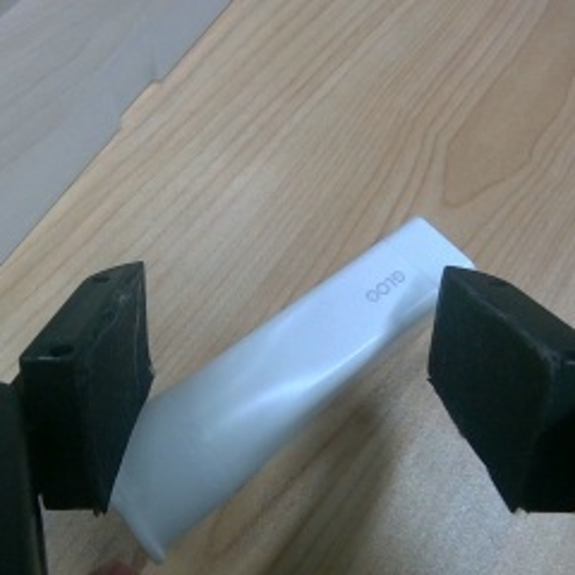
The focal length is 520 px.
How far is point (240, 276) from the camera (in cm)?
13.5
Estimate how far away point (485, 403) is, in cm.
8.2
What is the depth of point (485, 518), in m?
0.11
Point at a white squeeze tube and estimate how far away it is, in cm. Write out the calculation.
Pixel: (216, 425)
Endpoints: (247, 338), (315, 413)
Apparent size = sqrt((315 - 247)^2 + (413 - 338)^2) = 101 px
True size ≈ 2.0 cm
Distance from the camera = focal length * true size / apparent size = 520 * 2.0 / 101 = 10.3 cm
